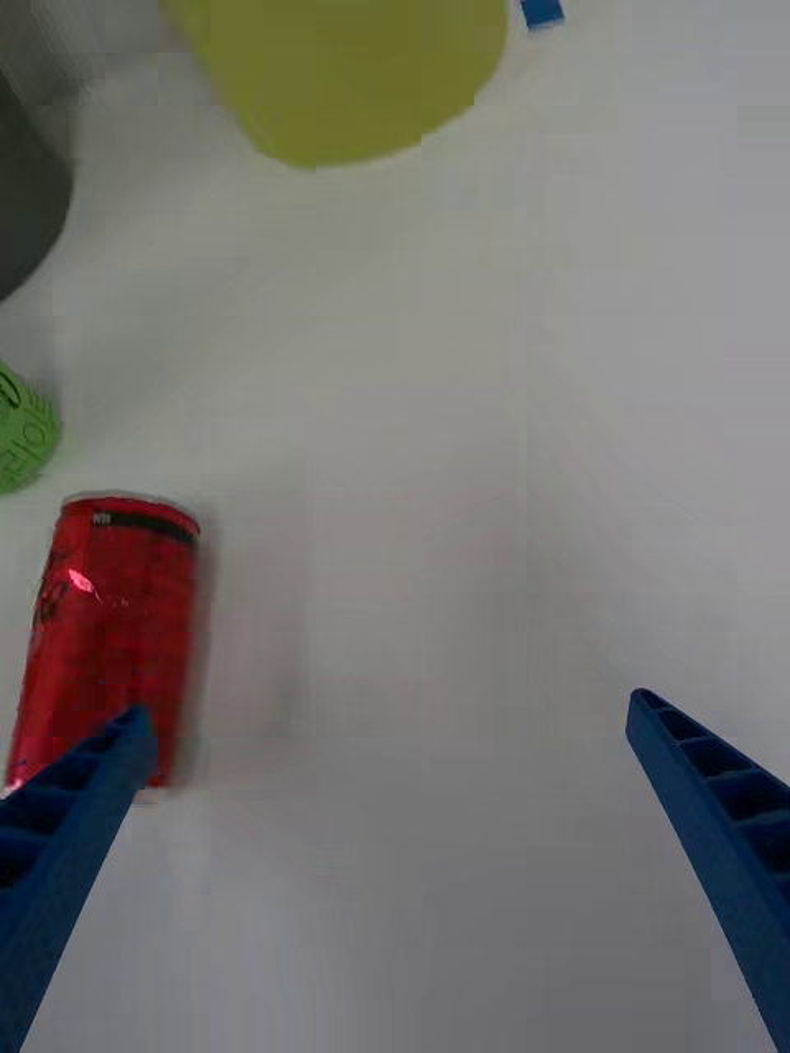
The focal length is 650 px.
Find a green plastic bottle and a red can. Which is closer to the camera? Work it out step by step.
Green plastic bottle: pixel (28, 433), depth ≈ 29.6 cm
Red can: pixel (114, 609), depth ≈ 21.4 cm
Depths: 21.4 < 29.6
Answer: red can
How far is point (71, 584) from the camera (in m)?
0.217
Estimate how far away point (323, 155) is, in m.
0.333
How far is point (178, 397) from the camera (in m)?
0.306
